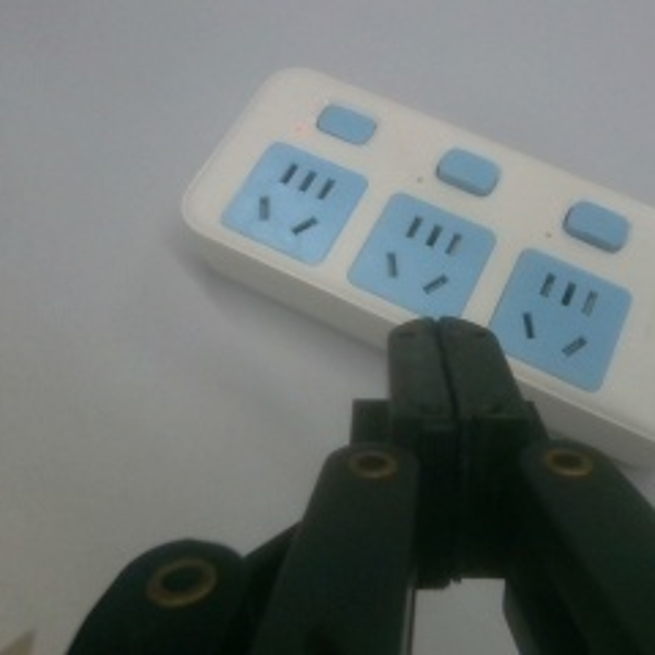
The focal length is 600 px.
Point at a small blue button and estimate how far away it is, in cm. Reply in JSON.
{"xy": [468, 170], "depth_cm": 18.3}
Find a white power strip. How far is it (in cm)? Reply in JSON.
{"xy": [361, 211], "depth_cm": 17.9}
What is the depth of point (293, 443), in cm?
18.2
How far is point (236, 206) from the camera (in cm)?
17.8
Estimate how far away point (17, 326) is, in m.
0.19
